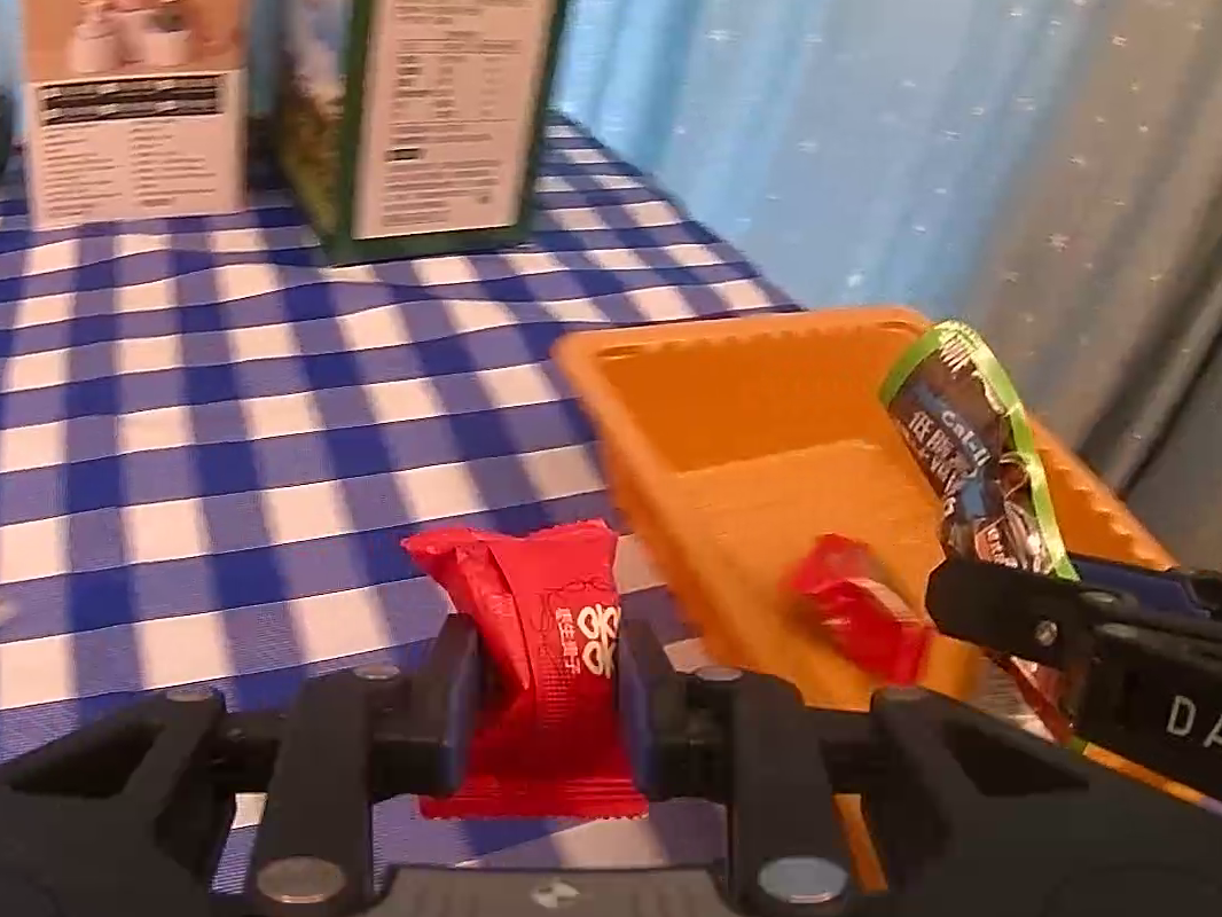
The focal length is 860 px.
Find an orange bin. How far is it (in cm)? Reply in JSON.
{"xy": [690, 378], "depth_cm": 35.9}
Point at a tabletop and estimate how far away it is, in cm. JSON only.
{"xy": [117, 390], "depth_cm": 34.9}
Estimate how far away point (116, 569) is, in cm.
28.2
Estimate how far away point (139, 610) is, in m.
0.271
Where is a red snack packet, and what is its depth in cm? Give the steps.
Pixel: (547, 636)
Opposite edges: (516, 536), (533, 819)
Span in pixels = √((533 - 516)² + (819 - 536)²) = 284 px
True span ≈ 5.2 cm
Depth = focal length × true span / span in pixels = 860 × 5.2 / 284 = 15.7 cm
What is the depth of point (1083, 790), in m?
0.066
